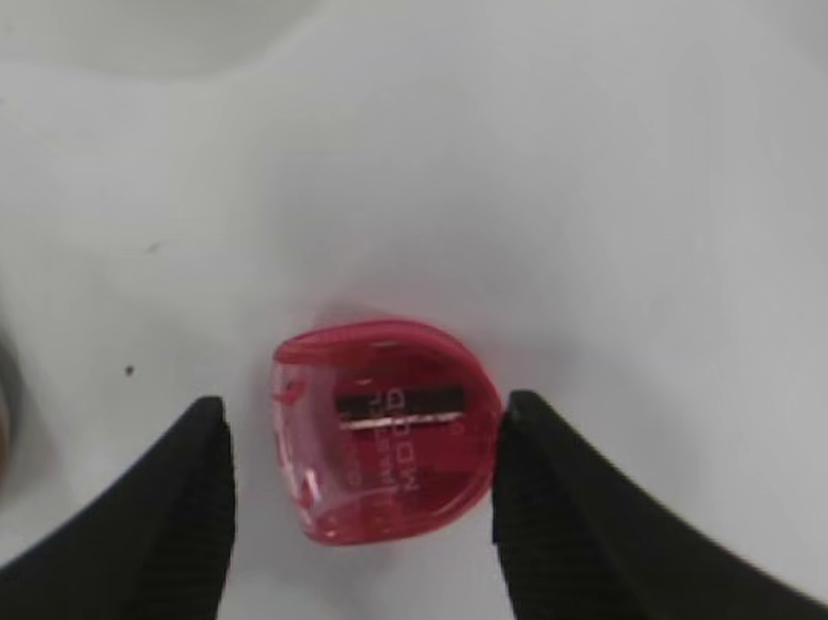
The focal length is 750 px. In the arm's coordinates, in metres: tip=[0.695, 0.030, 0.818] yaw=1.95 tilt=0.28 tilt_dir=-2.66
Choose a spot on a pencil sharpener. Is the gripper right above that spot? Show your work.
Pencil sharpener: pixel (387, 427)
Where the gripper would land: (360, 403)
Error right in the picture ≈ 0.004 m
Error up in the picture ≈ -0.004 m
Picture right, in the arm's axes = (cos(yaw), sin(yaw)) = (cos(1.95), sin(1.95)) = (-0.370, 0.929)
Picture up, in the arm's axes = (-sin(yaw), cos(yaw)) = (-0.929, -0.370)
Move = error right * picture right + error up * picture up = 0.004 * (-0.370, 0.929) + (-0.004) * (-0.929, -0.370) = (0.002, 0.005) m
Target = tip + move = (0.695, 0.030) + (0.002, 0.005) = (0.697, 0.035) m
Length of the move = sqrt(0.002^2 + 0.005^2) = 0.005 m
Lined up (within 0.02 m)? 0.005 < 0.02, so yes
